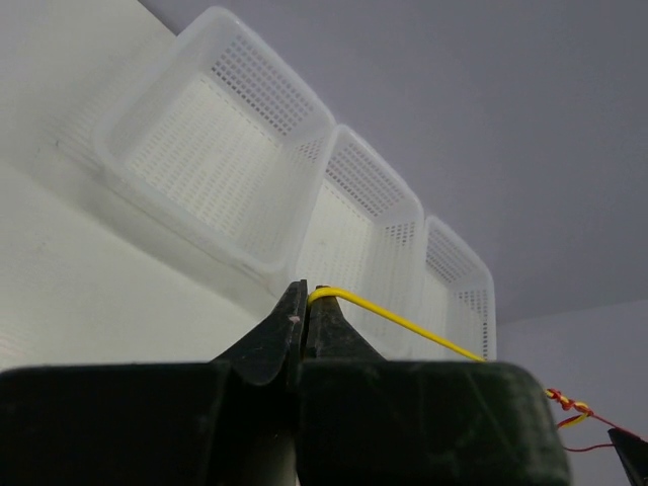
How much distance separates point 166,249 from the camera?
51.2 cm

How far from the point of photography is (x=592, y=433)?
0.778 meters

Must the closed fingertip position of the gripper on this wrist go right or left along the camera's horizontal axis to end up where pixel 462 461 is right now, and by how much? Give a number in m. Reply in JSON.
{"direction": "right", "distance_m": 0.016}

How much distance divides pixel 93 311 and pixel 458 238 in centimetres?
69.4

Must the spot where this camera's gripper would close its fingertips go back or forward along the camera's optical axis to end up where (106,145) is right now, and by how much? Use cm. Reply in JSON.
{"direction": "forward", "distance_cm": 25.6}

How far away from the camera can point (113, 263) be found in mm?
462

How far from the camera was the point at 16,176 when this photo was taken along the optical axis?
1.377ft

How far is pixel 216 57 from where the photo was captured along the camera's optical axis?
0.625 metres

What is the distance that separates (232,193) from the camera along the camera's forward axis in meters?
0.608

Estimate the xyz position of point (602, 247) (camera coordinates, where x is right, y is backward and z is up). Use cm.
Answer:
(54.8, -77.8, 0.2)

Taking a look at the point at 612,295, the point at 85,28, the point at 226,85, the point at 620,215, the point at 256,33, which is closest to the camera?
the point at 85,28

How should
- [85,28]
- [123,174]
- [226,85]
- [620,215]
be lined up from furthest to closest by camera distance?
[620,215], [226,85], [85,28], [123,174]

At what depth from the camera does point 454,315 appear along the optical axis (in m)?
0.917

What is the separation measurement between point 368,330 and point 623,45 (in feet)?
1.773

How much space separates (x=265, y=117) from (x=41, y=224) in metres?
0.393

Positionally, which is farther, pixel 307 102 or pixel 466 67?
pixel 307 102

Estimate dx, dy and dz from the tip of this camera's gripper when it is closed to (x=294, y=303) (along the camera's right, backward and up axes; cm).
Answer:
(-0.4, 3.0, 0.0)

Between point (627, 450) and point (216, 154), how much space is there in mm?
673

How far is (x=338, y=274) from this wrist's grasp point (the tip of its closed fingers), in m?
0.565

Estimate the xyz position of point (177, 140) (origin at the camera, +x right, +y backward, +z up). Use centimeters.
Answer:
(-21.6, -57.0, 15.7)

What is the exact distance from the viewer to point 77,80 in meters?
0.498

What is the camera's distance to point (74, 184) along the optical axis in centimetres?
45.7

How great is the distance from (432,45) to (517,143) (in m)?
0.220

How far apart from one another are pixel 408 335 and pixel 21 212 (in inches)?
21.19

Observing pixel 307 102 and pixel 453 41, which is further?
pixel 307 102

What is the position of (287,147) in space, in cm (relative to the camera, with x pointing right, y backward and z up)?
(-7.1, -71.0, 18.2)

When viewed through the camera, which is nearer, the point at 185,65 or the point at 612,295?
the point at 185,65
